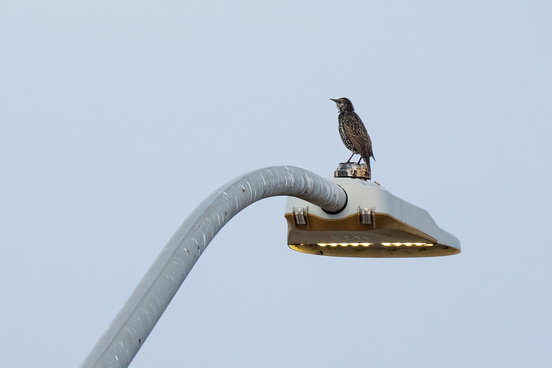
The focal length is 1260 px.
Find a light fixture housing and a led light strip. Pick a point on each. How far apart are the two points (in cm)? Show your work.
Light fixture housing: at (366, 226), depth ≈ 284.7 cm
Led light strip: at (345, 244), depth ≈ 300.1 cm
Offset across the image ≈ 6.3 cm
Depth offset = 300.1 - 284.7 = 15.4 cm
Total distance = sqrt(offset across the image^2 + depth offset^2) = sqrt(6.3^2 + 15.4^2) = 16.6 cm
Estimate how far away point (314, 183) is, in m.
2.637
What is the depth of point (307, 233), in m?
2.916
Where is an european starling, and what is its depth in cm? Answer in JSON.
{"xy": [353, 131], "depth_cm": 326.2}
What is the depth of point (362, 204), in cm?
283.6
